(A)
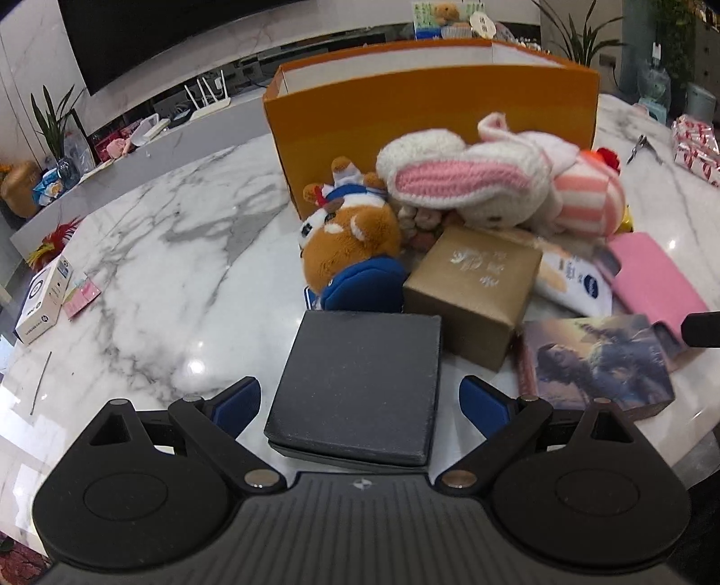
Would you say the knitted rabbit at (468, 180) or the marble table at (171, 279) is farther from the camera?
the marble table
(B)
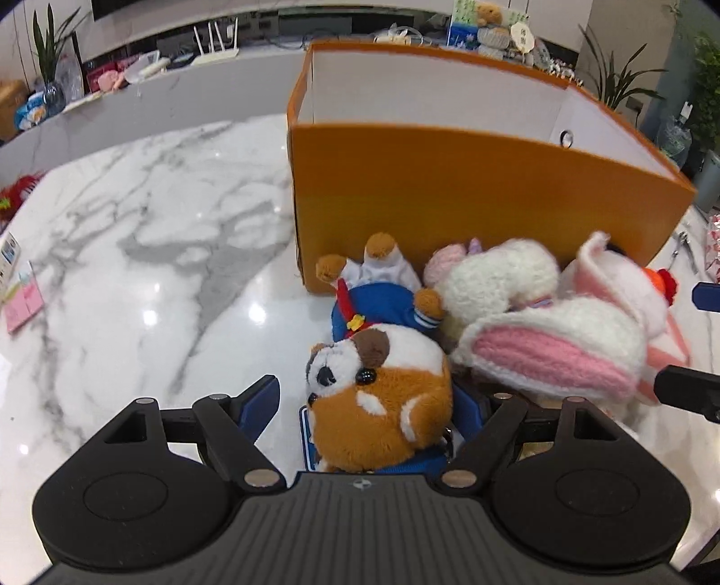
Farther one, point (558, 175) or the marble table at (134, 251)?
the marble table at (134, 251)
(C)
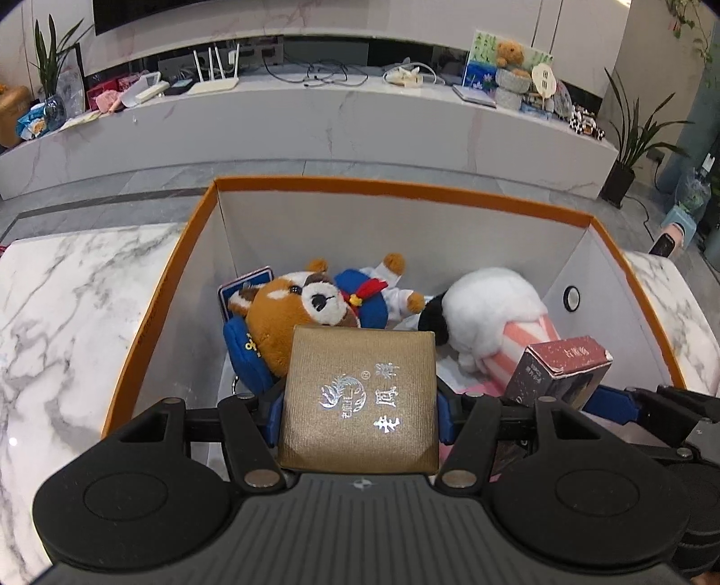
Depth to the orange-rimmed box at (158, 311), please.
14.1 centimeters
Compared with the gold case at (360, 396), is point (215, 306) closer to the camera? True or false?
false
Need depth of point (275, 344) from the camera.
18.8 centimeters
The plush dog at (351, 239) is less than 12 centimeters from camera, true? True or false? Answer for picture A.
false
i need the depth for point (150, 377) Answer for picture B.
15.1 centimeters
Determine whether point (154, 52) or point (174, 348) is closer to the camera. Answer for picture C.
point (174, 348)
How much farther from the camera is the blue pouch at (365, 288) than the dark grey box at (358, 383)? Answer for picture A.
2.8 centimeters
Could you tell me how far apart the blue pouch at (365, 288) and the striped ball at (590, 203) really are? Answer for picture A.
14.0 centimeters
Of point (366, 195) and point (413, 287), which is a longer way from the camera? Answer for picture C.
point (413, 287)
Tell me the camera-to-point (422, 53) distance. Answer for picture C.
108.5 centimeters
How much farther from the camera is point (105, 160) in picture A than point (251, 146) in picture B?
78.8 centimeters
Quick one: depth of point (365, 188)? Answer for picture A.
19.7 centimeters
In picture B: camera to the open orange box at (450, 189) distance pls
14.0 centimeters
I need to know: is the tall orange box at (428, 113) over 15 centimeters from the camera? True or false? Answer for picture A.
true
